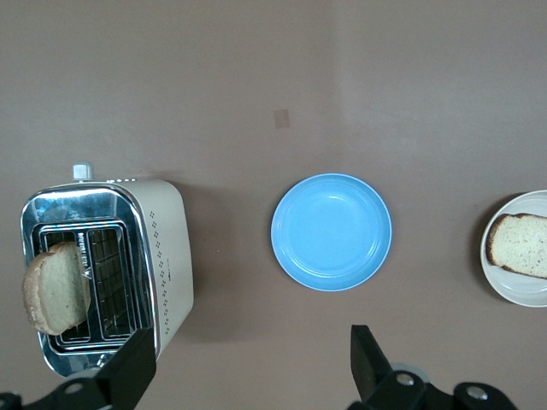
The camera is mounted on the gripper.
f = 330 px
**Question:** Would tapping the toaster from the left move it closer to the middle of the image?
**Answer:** yes

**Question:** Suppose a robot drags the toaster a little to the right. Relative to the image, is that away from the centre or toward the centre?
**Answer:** toward the centre

